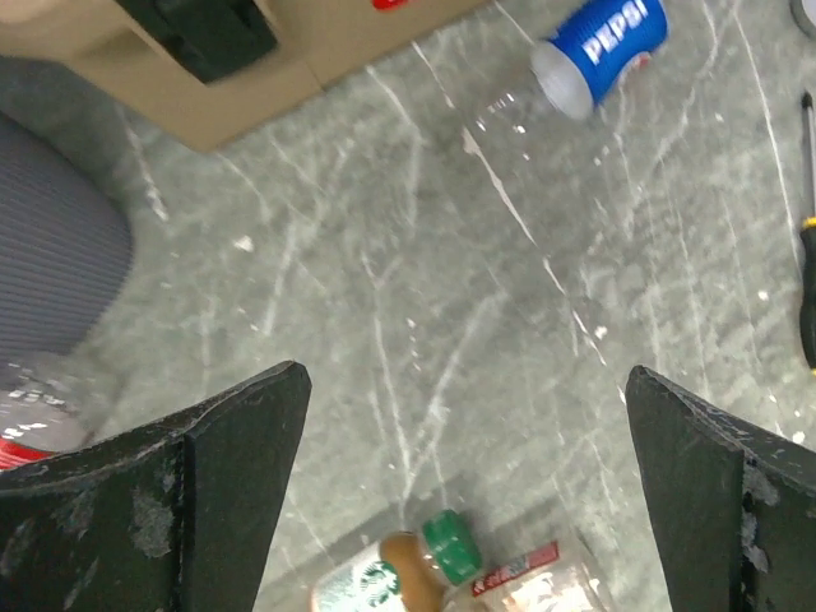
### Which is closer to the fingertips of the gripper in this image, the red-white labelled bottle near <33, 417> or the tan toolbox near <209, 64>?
The tan toolbox

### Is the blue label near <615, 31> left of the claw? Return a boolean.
False

